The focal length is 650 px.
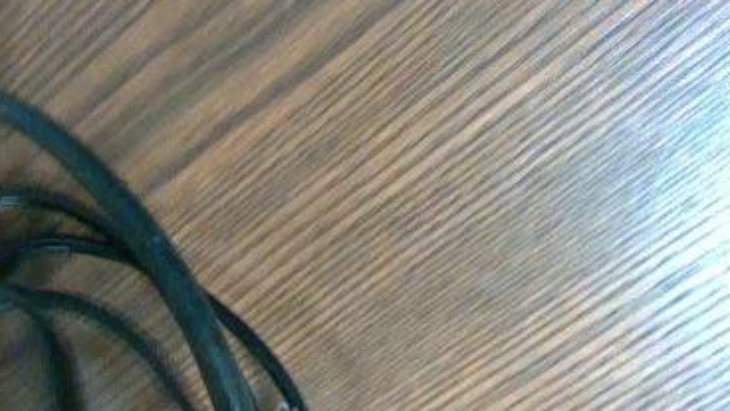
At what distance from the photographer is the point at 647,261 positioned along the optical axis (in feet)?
0.418

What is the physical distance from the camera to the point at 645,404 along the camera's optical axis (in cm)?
13.3

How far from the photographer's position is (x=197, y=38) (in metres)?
0.121

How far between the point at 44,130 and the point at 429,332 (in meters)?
0.088

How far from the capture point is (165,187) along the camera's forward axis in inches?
5.00

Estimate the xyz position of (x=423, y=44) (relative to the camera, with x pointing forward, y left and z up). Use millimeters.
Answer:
(121, -10, 29)

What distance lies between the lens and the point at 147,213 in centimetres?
12.2

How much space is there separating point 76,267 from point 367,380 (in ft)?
0.217

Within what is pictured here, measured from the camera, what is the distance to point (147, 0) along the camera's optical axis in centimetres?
12.0

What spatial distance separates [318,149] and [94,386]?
7.3cm

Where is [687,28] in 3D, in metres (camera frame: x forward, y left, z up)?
(0.119, -0.055, 0.030)

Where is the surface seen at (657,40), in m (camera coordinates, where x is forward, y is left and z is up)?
(0.120, -0.050, 0.029)

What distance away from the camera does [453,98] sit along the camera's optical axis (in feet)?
0.402

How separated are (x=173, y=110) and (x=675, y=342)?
10.6 centimetres

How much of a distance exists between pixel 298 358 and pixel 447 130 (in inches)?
2.16

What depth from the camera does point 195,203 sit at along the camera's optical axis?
0.418 feet

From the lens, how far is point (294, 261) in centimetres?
12.9

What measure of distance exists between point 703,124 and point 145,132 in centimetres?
10.3
